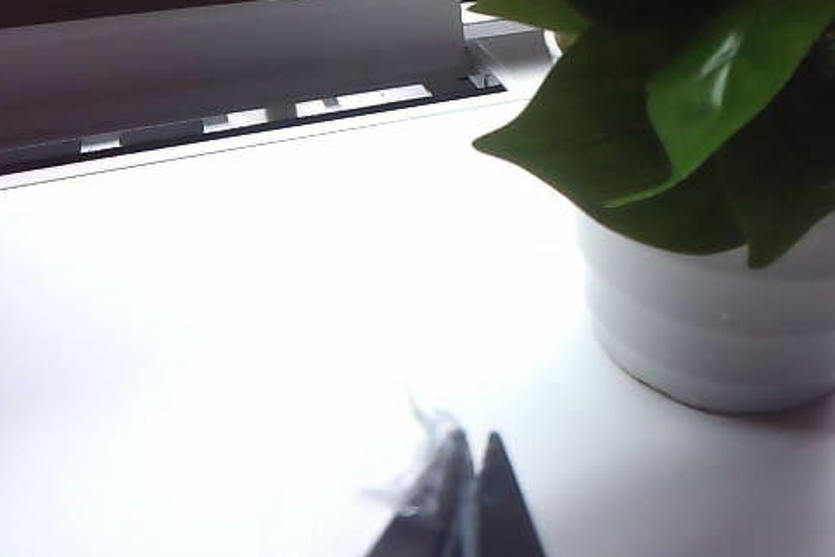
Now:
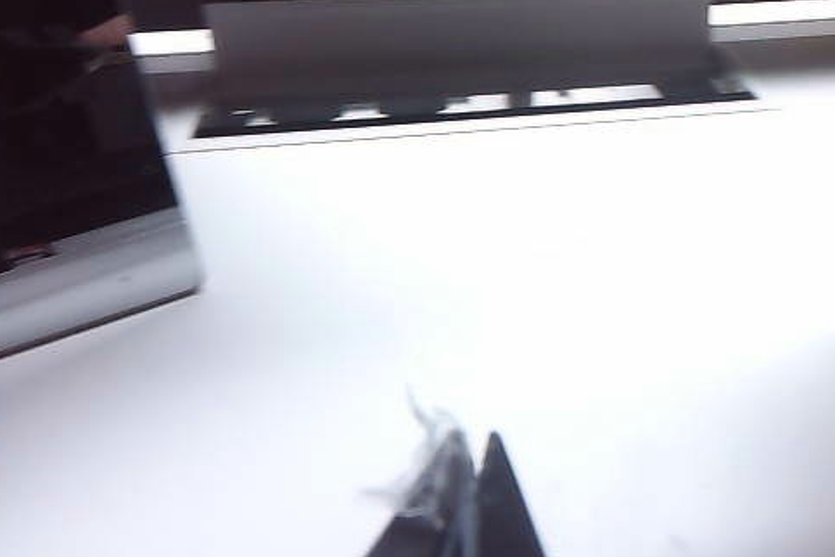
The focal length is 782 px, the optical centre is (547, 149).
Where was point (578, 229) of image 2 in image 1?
[328, 240]
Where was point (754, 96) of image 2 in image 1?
[506, 87]
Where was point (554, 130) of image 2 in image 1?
[310, 141]
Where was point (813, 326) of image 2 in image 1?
[553, 304]
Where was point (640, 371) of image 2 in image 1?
[382, 375]
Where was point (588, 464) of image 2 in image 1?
[320, 479]
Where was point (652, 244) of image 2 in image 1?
[404, 246]
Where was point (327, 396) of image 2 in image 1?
[31, 457]
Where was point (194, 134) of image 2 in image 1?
out of view
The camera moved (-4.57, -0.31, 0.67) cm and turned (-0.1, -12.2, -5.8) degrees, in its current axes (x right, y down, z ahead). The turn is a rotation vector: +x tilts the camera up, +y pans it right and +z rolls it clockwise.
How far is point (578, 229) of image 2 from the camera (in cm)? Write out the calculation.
Match in image 1: (328, 240)
Lens distortion: small
Corrected for the turn = (328, 240) rotated by (0.1, 12.2, 5.8) degrees = (492, 222)
Shift in x = 492 - 578 = -86 px
Pixels from centre = 492 - 547 = -55 px
Depth = (focal length · move right - pixels from centre · move ahead) / shift = (782 · (-4.57) - (-55) · 0.67) / (-86) = (-3573.74 - (-36.85)) / (-86) = -3536.89 / (-86) = 41.1 cm
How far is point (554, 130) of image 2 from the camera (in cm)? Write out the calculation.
Match in image 1: (310, 141)
Lens distortion: small
Corrected for the turn = (310, 141) rotated by (0.1, 12.2, 5.8) degrees = (485, 125)
Shift in x = 485 - 554 = -69 px
Pixels from centre = 485 - 547 = -62 px
Depth = (focal length · move right - pixels from centre · move ahead) / shift = (782 · (-4.57) - (-62) · 0.67) / (-69) = (-3573.74 - (-41.54)) / (-69) = -3532.2 / (-69) = 51.2 cm
